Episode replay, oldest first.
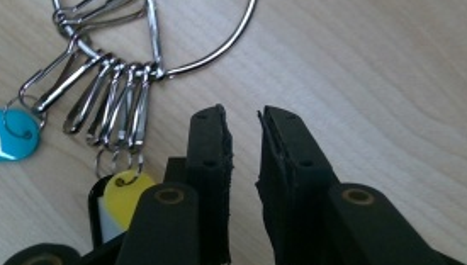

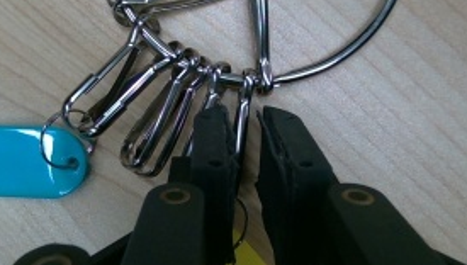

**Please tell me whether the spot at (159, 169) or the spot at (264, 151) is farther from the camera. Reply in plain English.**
The more distant is the spot at (159, 169).

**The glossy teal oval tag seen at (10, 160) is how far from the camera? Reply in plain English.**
About 10.4 cm from the camera.

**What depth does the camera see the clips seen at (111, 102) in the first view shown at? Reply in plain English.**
Roughly 15.3 cm.

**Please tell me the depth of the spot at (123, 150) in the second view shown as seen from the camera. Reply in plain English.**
The camera is 11.0 cm from the spot at (123, 150) in the second view shown.

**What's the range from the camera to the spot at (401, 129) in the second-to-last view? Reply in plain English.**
It's roughly 16.8 cm from the lens.

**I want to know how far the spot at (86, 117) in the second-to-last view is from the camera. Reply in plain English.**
About 15.3 cm from the camera.

